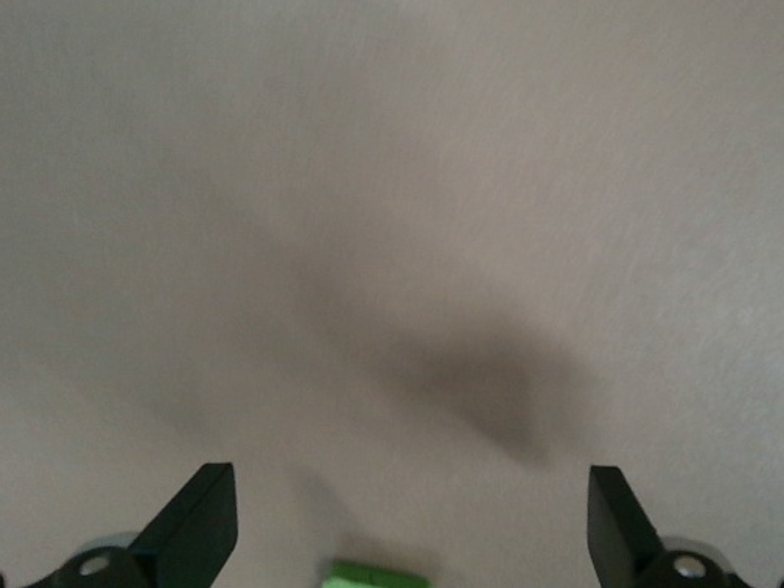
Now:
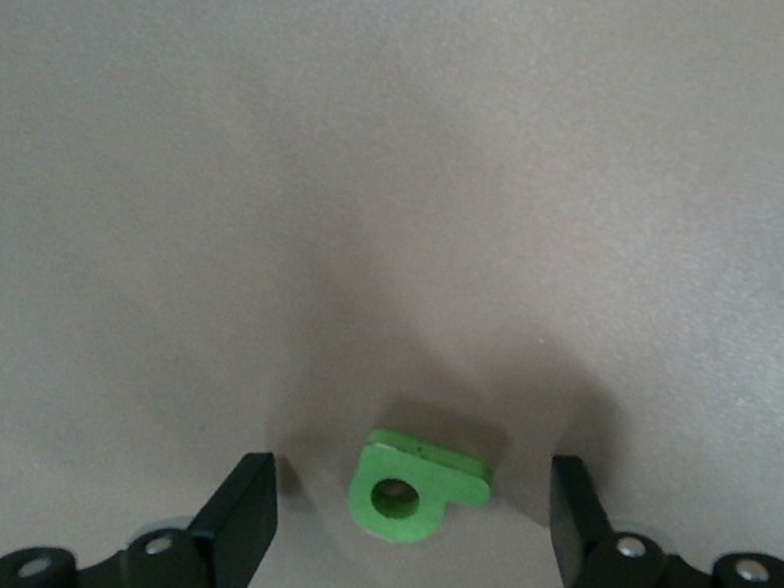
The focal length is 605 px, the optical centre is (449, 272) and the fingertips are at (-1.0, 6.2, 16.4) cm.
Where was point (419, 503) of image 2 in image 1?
out of view
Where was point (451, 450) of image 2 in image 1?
[396, 574]
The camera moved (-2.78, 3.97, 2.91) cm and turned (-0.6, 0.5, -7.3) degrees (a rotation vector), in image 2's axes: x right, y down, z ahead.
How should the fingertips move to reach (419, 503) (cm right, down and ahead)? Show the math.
Same point in image 1: out of view, so can't triangulate
Estimated depth ≈ 14.4 cm
Right of the camera = (x - centre x) × depth / focal length = (419 - 449) × 14.4 / 605 = -0.7 cm
Down from the camera = (y - centre y) × depth / focal length = (503 - 272) × 14.4 / 605 = 5.5 cm
From the fingertips = (right, down, depth) - fingertips = (-0.7, 5.5, 14.4) - (-1.0, 6.2, 16.4) = (0.3, -0.7, -2.0) cm
Is that point where the fingertips would close? yes
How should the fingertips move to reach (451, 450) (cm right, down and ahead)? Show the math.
Same point in image 1: (396, 574)
Lens distortion: small
Without the rotation = (396, 574) rotated by (0.6, -0.5, 7.3) degrees = (354, 557)
Shift in y = 557 - 450 = 107 px
Pixels from centre = 557 - 272 = 285 px
Depth = (focal length × move down - pixels from centre × move ahead) / shift = (605 × 3.97 - 285 × 2.91) / 107 = (2401.85 - 829.35) / 107 = 1572.5 / 107 = 14.7 cm
Right of the camera = (x - centre x) × depth / focal length = (451 - 449) × 14.7 / 605 = 0.0 cm
Down from the camera = (y - centre y) × depth / focal length = (450 - 272) × 14.7 / 605 = 4.3 cm
From the fingertips = (right, down, depth) - fingertips = (0.0, 4.3, 14.7) - (-1.0, 6.2, 16.4) = (1.0, -1.9, -1.7) cm
Is that point where the fingertips would close? no
